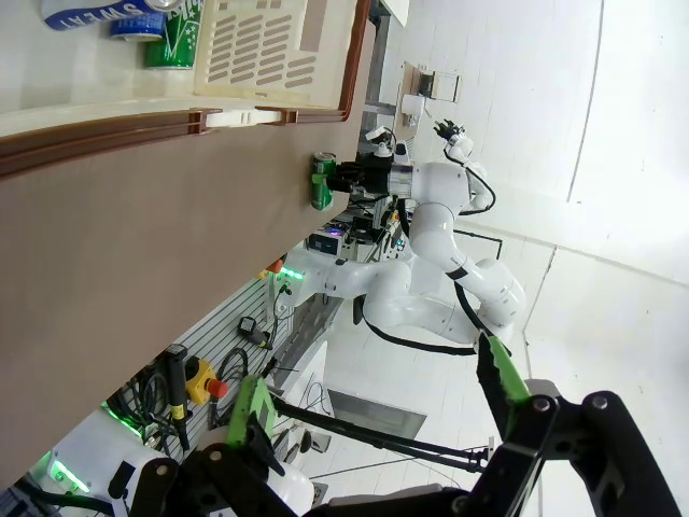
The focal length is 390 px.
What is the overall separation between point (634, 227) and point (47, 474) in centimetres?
525.1

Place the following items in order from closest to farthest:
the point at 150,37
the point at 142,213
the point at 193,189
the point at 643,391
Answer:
1. the point at 150,37
2. the point at 142,213
3. the point at 193,189
4. the point at 643,391

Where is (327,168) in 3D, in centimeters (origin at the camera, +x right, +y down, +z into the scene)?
(-3.8, -21.5, 85.8)

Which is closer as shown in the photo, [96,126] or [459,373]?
[96,126]

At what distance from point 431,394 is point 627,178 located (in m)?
3.37

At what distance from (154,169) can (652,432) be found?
476.9 centimetres

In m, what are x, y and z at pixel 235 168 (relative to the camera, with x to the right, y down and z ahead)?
(-0.167, -0.147, 0.570)

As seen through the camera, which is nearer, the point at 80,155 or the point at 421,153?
the point at 80,155

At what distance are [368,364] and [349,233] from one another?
5.689 feet

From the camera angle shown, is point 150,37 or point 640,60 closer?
point 150,37

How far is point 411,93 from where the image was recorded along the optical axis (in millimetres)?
2646

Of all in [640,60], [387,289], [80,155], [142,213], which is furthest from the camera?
[640,60]

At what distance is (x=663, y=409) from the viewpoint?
3241 millimetres

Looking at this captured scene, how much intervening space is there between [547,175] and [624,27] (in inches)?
84.56

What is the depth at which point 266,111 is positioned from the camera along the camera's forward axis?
25.0 centimetres

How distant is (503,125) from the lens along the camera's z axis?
3911mm

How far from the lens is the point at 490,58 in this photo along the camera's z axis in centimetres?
368.5

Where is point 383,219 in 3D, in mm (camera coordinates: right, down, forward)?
(300, -349, 2986)

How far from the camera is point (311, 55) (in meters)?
0.37

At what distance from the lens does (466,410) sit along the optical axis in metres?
3.65

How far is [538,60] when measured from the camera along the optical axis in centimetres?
353.1

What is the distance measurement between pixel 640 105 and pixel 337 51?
4.79m

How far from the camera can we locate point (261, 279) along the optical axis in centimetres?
108.2
